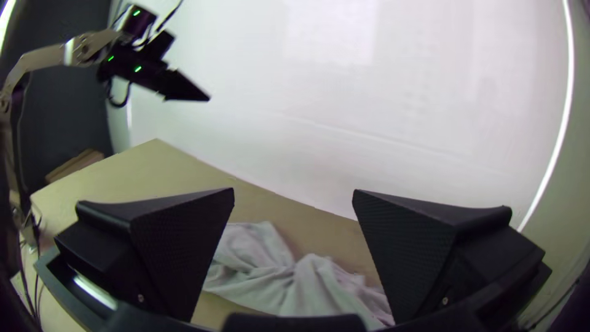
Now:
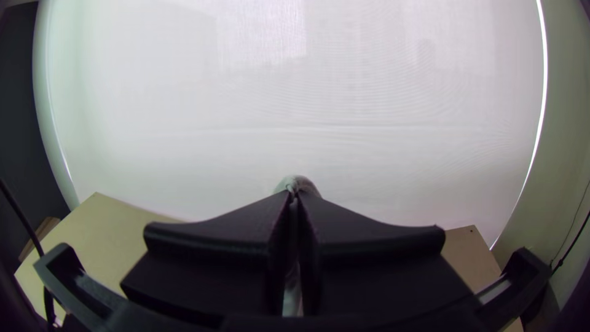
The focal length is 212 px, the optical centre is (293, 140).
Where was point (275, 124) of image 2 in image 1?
[335, 123]
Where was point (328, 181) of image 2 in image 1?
[361, 173]
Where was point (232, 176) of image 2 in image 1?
[292, 152]
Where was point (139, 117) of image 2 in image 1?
[228, 90]
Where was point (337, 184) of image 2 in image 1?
[366, 177]
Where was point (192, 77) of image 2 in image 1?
[282, 73]
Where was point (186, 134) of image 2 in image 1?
[266, 112]
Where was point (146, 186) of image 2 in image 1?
[214, 144]
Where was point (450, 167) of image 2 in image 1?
[453, 190]
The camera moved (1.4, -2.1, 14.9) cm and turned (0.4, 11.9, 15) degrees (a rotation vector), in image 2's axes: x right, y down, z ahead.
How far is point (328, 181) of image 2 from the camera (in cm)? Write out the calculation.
Same point in image 1: (361, 173)
Lens distortion: small
Without the rotation = (361, 173) rotated by (-0.4, -11.9, -15) degrees = (321, 161)
Parallax in y = 161 − 181 = -20 px
Pixels from centre = 161 − 140 = 21 px
Depth = (focal length × move down − pixels from centre × move ahead) ÷ parallax = (212 × (-2.1) − 21 × 14.9) ÷ (-20) = (-445.2 − 312.9) ÷ (-20) = -758.1 ÷ (-20) = 37.9 cm
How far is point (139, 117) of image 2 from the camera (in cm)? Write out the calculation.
Same point in image 1: (228, 90)
Lens distortion: too large to triangulate
Depth ≈ 39.9 cm
